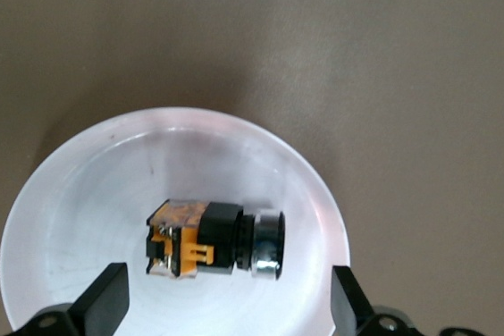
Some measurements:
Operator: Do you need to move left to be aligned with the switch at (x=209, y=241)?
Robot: Yes.
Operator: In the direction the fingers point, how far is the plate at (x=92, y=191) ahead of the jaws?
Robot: Something like 2.6 centimeters.
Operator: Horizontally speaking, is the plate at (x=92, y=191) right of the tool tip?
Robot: No.
